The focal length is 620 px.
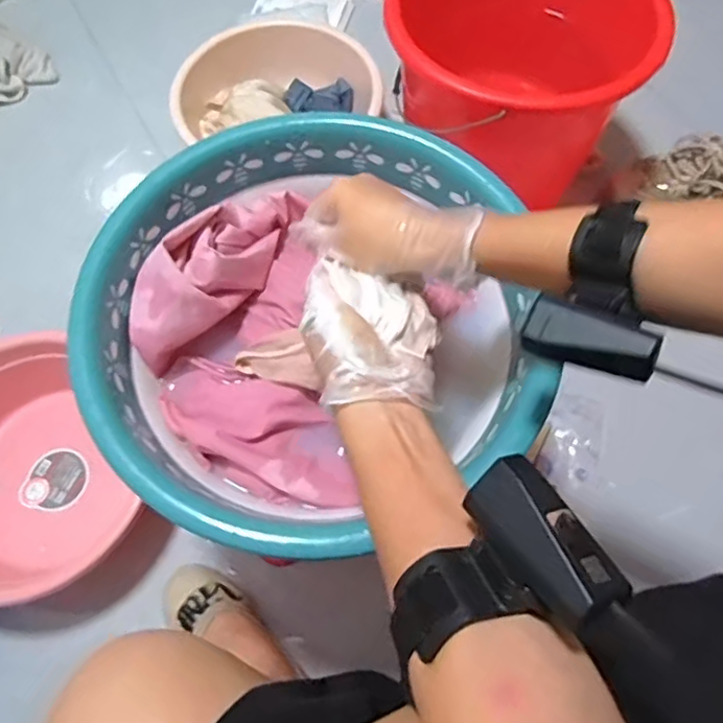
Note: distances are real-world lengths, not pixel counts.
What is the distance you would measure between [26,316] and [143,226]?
469mm

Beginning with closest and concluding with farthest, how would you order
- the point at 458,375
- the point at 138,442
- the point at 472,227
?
1. the point at 472,227
2. the point at 138,442
3. the point at 458,375

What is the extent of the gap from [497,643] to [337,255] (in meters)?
0.261

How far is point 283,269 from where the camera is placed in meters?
0.558

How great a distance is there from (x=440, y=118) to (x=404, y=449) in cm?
64.0

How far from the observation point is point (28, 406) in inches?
33.14

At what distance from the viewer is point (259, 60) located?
102.2cm

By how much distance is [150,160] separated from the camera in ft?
3.380

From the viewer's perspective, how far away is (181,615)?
705 millimetres

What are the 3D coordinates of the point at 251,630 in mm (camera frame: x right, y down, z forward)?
(-119, 287, 690)

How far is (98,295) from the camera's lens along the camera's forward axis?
1.601ft

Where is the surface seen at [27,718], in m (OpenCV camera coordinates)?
(-0.571, 0.606, 1.097)

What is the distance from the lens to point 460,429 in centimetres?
51.7

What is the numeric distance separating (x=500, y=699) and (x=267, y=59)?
102.7 cm

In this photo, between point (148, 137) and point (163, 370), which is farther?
point (148, 137)

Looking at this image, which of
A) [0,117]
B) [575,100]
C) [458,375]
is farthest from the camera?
[0,117]

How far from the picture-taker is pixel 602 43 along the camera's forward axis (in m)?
0.874

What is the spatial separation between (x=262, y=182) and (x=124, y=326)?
7.33 inches

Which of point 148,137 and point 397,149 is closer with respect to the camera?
point 397,149

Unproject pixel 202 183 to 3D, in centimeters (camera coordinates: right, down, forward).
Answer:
(-14.6, -16.3, 55.5)

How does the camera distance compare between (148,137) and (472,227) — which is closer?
(472,227)

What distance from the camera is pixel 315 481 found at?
496mm

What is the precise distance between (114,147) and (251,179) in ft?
2.052
